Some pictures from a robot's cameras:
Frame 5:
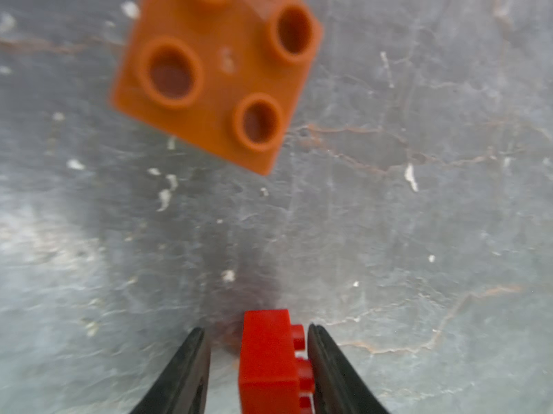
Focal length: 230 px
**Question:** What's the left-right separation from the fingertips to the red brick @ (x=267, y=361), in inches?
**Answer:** Right: 0.1 inches.

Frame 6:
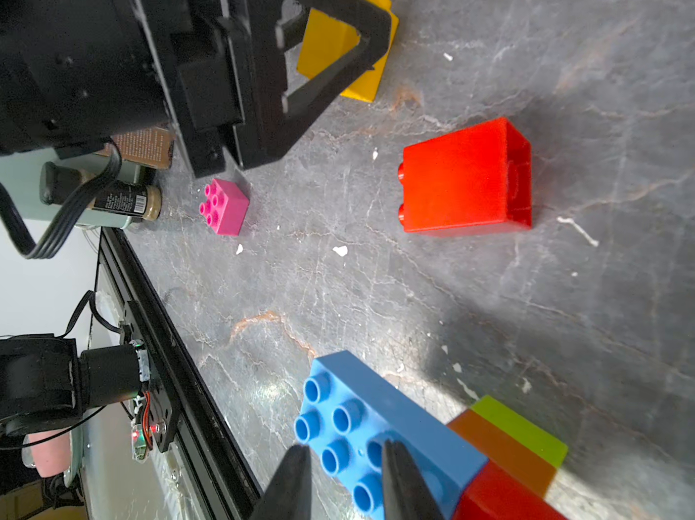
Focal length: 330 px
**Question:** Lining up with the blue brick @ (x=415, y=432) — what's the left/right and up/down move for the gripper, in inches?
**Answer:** Right: 0.8 inches, then up: 0.1 inches.

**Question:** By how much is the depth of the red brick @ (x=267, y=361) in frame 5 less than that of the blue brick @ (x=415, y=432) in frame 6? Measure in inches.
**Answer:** 1.0 inches.

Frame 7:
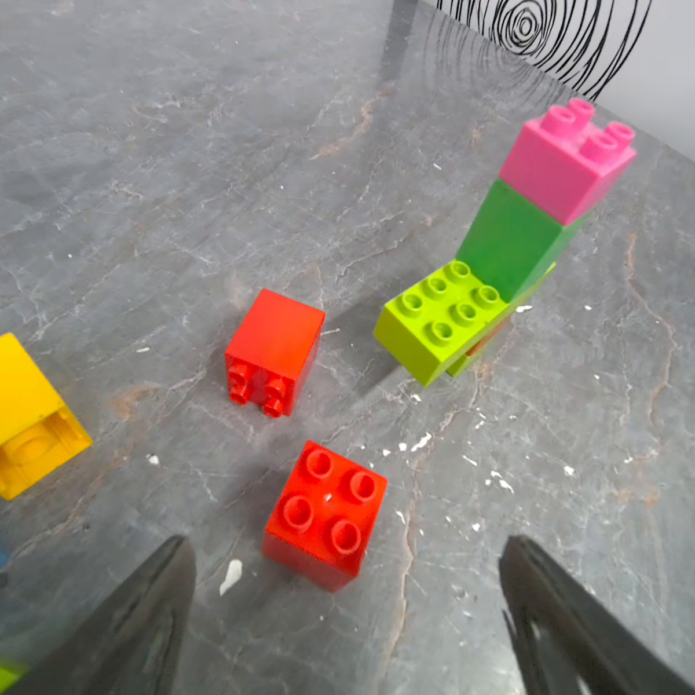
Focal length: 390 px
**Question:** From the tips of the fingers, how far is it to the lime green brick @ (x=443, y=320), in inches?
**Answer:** About 3.8 inches.

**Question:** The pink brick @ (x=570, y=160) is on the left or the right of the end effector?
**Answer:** Right.

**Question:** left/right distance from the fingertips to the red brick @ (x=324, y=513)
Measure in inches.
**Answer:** Left: 0.3 inches.

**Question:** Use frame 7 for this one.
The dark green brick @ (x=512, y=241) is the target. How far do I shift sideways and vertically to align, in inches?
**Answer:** Right: 2.6 inches, then up: 2.1 inches.

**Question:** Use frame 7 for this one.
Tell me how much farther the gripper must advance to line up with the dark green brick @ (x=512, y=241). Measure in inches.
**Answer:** About 3.7 inches.

